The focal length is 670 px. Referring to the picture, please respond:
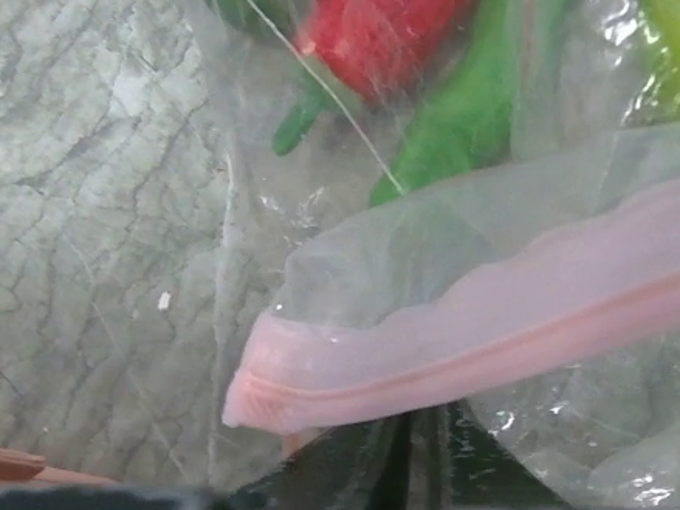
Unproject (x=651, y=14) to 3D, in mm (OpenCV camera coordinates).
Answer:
(65, -50, 134)

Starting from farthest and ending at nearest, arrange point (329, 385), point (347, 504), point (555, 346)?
point (329, 385) > point (555, 346) > point (347, 504)

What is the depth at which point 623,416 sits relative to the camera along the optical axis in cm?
14.5

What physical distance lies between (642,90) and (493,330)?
0.073 metres

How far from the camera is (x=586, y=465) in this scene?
142 millimetres

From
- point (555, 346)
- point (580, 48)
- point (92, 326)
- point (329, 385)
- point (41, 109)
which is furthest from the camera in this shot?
point (41, 109)

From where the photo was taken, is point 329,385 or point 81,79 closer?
point 329,385

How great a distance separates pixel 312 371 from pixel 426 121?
0.235ft

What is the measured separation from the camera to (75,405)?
161mm

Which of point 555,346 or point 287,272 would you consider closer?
point 555,346

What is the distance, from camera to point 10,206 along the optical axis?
18.0 cm

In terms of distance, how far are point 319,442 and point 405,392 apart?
17 mm

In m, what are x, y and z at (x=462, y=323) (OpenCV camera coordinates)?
(0.019, 0.011, 0.103)

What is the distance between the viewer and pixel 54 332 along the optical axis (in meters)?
0.168

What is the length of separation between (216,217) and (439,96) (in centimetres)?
6.2

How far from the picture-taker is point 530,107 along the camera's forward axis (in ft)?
0.487

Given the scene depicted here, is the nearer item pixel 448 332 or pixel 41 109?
pixel 448 332

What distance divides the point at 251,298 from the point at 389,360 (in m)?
0.063

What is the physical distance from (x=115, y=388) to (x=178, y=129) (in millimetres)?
67

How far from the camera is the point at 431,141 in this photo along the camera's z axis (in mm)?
158

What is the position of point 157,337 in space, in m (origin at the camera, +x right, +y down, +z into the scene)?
(-0.042, 0.020, 0.165)

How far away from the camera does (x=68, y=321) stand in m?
0.168

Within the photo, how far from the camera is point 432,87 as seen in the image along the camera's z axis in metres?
0.160
